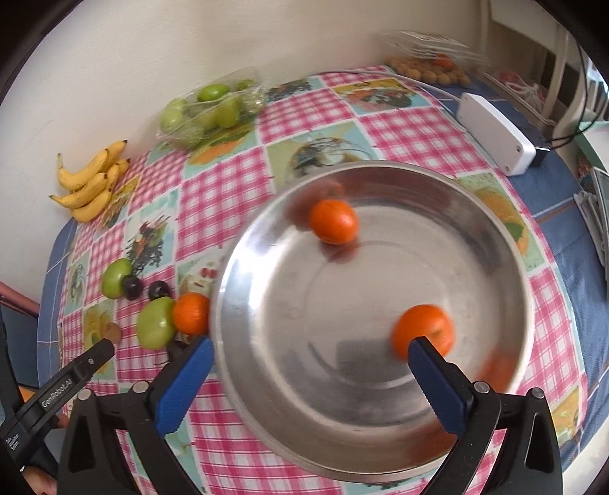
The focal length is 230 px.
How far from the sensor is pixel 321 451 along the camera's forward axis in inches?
4.65

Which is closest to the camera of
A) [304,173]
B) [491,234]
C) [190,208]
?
[491,234]

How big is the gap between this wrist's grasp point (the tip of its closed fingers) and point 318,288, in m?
0.058

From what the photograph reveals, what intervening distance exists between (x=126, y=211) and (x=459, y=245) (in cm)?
45.9

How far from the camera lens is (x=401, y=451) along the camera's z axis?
11.0cm

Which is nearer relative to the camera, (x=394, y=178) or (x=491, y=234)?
(x=491, y=234)

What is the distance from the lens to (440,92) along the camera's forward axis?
227mm

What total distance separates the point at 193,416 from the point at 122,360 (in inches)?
5.11

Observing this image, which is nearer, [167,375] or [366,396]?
[167,375]

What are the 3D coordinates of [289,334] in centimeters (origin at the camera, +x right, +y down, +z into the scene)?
(-1.5, 5.0, 17.4)

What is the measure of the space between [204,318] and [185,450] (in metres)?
0.139

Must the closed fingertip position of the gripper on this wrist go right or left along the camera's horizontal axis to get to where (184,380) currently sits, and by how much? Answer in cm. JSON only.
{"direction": "left", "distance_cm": 4.9}

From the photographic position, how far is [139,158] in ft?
1.221

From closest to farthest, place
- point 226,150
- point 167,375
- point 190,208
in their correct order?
1. point 167,375
2. point 190,208
3. point 226,150

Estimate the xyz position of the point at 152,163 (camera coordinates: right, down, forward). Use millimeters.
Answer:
(-297, -201, 340)

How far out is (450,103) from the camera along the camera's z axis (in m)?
0.235

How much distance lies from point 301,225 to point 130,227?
27.9cm

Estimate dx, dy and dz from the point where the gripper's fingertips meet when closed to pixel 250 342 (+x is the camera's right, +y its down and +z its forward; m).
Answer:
(-0.046, 0.019, 0.039)

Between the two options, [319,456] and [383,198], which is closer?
[319,456]

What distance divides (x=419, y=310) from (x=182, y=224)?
0.260 meters

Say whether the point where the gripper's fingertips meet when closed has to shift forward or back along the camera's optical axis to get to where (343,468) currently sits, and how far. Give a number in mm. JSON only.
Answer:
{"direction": "back", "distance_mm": 26}

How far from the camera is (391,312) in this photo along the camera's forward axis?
164mm

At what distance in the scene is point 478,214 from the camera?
14.5 cm

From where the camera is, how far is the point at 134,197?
305 millimetres

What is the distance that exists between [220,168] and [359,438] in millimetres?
319

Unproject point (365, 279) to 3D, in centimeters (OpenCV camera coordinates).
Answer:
(4.4, 0.8, 17.8)

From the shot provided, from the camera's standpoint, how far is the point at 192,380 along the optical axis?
7.9 centimetres
